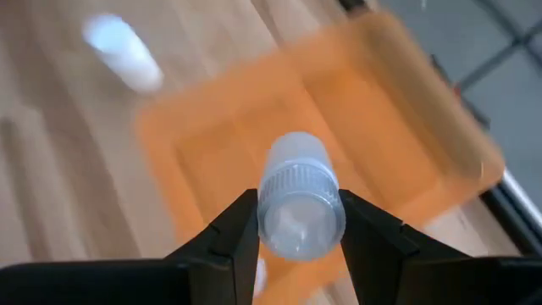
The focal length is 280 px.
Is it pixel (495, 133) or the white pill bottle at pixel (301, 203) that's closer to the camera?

the white pill bottle at pixel (301, 203)

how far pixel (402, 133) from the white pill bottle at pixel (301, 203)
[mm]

236 millimeters

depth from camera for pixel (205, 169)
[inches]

10.9 inches

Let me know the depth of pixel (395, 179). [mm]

278 millimeters

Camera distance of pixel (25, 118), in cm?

28.9 centimeters

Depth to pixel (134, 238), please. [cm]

25.8 centimeters

